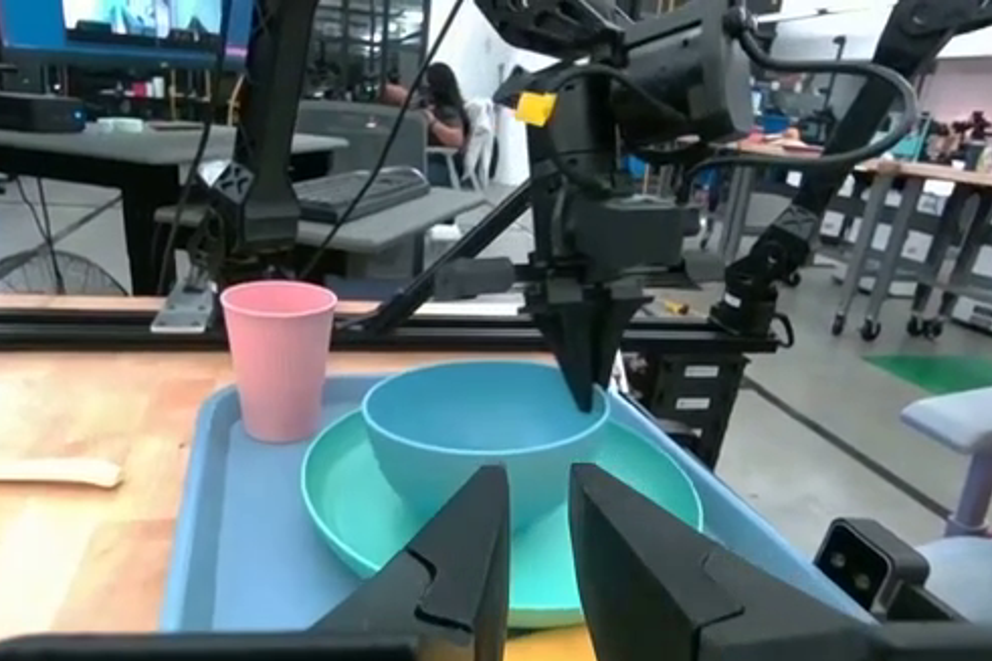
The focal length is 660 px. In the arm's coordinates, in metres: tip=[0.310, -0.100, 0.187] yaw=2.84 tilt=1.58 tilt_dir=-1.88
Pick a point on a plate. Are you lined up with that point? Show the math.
Plate: at (350, 492)
Spot straight below the gripper: below the image
Offset right in the image ~ -0.072 m
Offset up in the image ~ 0.280 m
Image right, in the arm's axes = (cos(yaw), sin(yaw)) = (cos(2.84), sin(2.84)) = (-0.955, 0.297)
Image up, in the arm's axes = (-sin(yaw), cos(yaw)) = (-0.297, -0.955)
Move = offset right * image right + offset up * image up = -0.072 * (-0.955, 0.297) + 0.280 * (-0.297, -0.955) = (-0.014, -0.289) m
Target = tip + move = (0.310, -0.100) + (-0.014, -0.289) = (0.296, -0.389) m
Length of the move = sqrt((-0.014)**2 + (-0.289)**2) = 0.289 m
Lined up (within 0.02 m)? 0.289 >= 0.02, so no
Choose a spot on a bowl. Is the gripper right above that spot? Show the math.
Bowl: at (477, 425)
Spot straight below the gripper: below the image
Offset right in the image ~ 0.008 m
Offset up in the image ~ 0.323 m
Image right, in the arm's axes = (cos(yaw), sin(yaw)) = (cos(2.84), sin(2.84)) = (-0.955, 0.297)
Image up, in the arm's axes = (-sin(yaw), cos(yaw)) = (-0.297, -0.955)
Move = offset right * image right + offset up * image up = 0.008 * (-0.955, 0.297) + 0.323 * (-0.297, -0.955) = (-0.104, -0.306) m
Target = tip + move = (0.310, -0.100) + (-0.104, -0.306) = (0.206, -0.406) m
Length of the move = sqrt((-0.104)**2 + (-0.306)**2) = 0.323 m
Lined up (within 0.02 m)? 0.323 >= 0.02, so no
